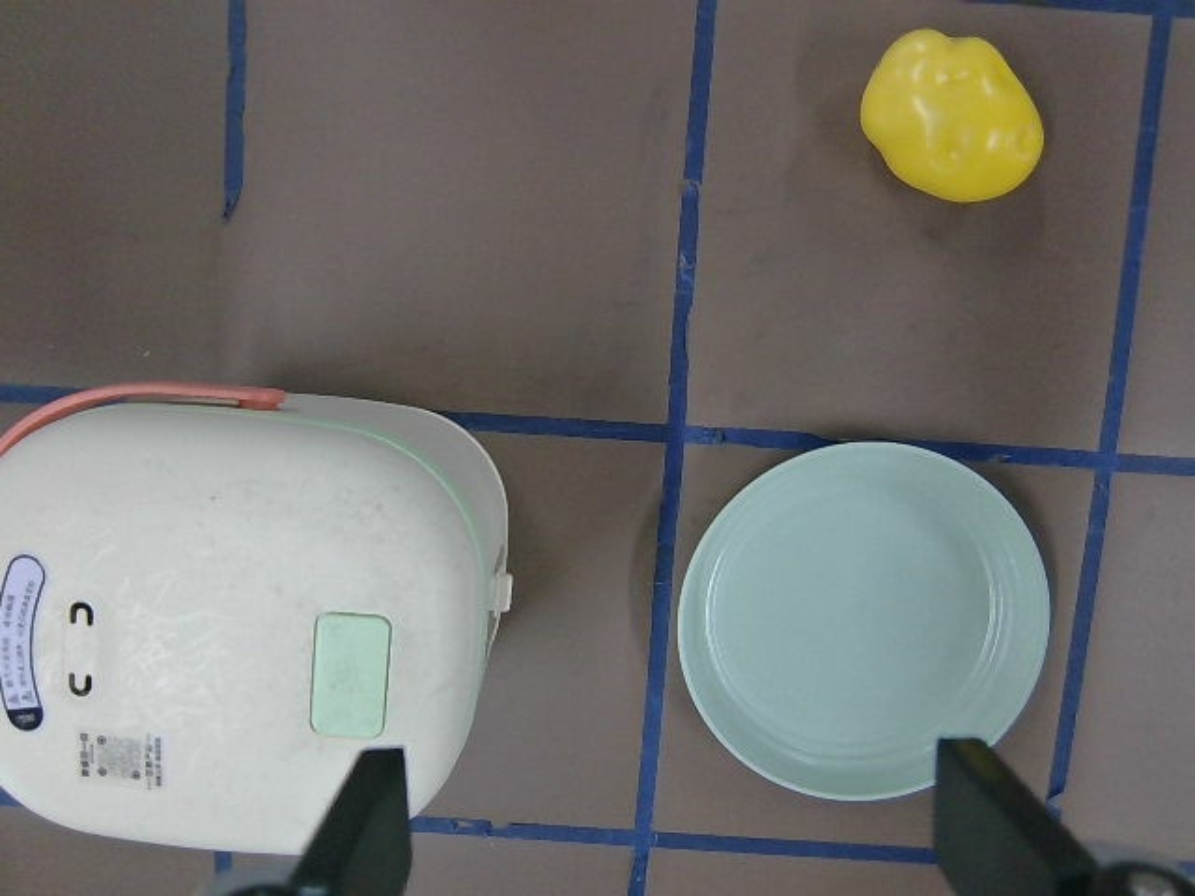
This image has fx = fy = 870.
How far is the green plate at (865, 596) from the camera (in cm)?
47.3
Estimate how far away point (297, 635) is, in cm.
30.3
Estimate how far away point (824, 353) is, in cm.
47.7
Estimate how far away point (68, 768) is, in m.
0.310
